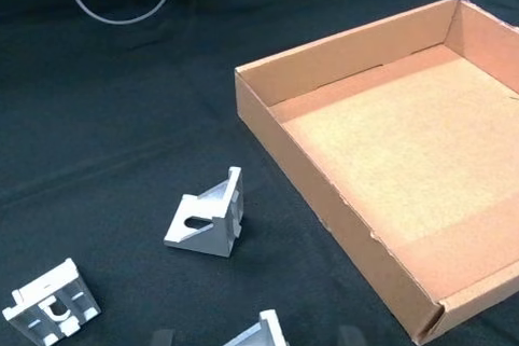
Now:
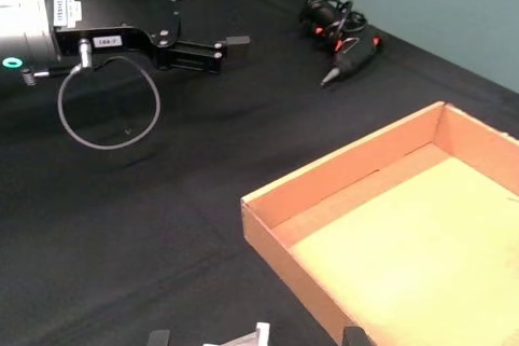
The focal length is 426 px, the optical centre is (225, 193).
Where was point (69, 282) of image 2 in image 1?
[69, 141]
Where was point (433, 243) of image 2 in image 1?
[423, 131]
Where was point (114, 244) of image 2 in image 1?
[114, 112]
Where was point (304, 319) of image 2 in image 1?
[282, 185]
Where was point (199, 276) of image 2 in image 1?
[190, 144]
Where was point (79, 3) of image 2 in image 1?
out of view
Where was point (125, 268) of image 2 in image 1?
[121, 133]
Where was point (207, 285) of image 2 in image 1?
[195, 151]
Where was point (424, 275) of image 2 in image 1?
[408, 157]
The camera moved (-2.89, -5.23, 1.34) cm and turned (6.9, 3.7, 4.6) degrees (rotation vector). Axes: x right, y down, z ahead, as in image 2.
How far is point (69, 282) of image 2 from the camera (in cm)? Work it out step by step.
Match in image 1: (69, 141)
Lens distortion: small
Corrected for the turn = (69, 141) rotated by (-6.9, -3.7, -4.6) degrees = (36, 206)
Disparity in y = 206 - 282 = -76 px
Pixels from centre = 206 - 193 = 13 px
Depth = (focal length · move down - pixels from centre · move ahead) / disparity = (426 · (-5.23) - 13 · 1.34) / (-76) = (-2227.98 - 17.42) / (-76) = -2245.4 / (-76) = 29.5 cm
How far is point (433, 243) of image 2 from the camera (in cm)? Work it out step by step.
Match in image 1: (423, 131)
Lens distortion: small
Corrected for the turn = (423, 131) rotated by (-6.9, -3.7, -4.6) degrees = (385, 170)
Disparity in y = 170 - 243 = -73 px
Pixels from centre = 170 - 193 = -23 px
Depth = (focal length · move down - pixels from centre · move ahead) / disparity = (426 · (-5.23) - (-23) · 1.34) / (-73) = (-2227.98 - (-30.82)) / (-73) = -2197.16 / (-73) = 30.1 cm
